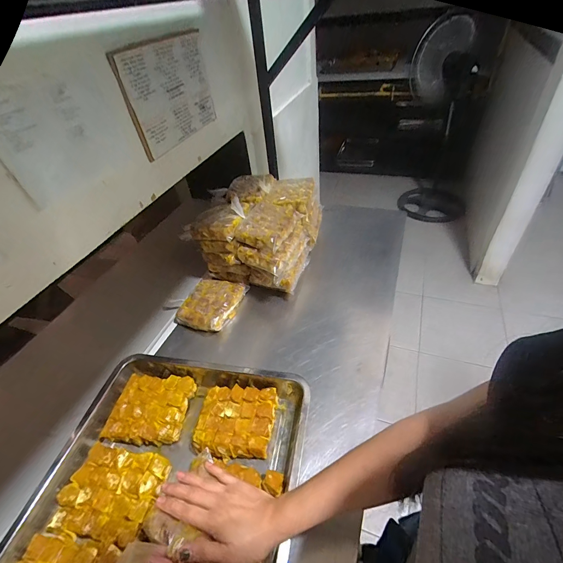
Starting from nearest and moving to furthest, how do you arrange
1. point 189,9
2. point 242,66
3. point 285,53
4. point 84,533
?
point 84,533 < point 189,9 < point 242,66 < point 285,53

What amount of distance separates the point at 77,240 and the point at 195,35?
0.526m

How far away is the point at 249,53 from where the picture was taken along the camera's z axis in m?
0.869

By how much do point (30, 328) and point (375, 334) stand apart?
29.98 inches

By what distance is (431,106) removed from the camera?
7.204 feet

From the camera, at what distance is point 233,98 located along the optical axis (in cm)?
93.2

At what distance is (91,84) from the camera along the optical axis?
1.648ft

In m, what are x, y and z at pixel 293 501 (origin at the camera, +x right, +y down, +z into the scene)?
(0.015, 0.265, 0.376)

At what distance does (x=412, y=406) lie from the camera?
4.426 feet

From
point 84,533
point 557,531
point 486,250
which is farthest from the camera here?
point 486,250

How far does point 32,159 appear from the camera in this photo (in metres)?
0.444

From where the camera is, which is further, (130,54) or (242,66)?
(242,66)

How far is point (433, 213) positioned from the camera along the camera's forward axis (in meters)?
2.276

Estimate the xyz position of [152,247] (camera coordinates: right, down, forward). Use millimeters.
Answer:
(-321, -85, 778)

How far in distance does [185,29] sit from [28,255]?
0.566m

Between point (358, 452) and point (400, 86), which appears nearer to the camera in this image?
point (358, 452)

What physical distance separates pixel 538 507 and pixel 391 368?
52.71 inches

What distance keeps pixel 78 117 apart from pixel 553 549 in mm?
689

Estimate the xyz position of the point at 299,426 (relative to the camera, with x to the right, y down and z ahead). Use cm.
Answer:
(2.9, 23.3, 50.2)

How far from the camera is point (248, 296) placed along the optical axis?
777 mm

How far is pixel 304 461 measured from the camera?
502 millimetres

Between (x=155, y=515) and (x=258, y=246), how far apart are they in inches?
19.77

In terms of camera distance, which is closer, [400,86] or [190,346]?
[190,346]
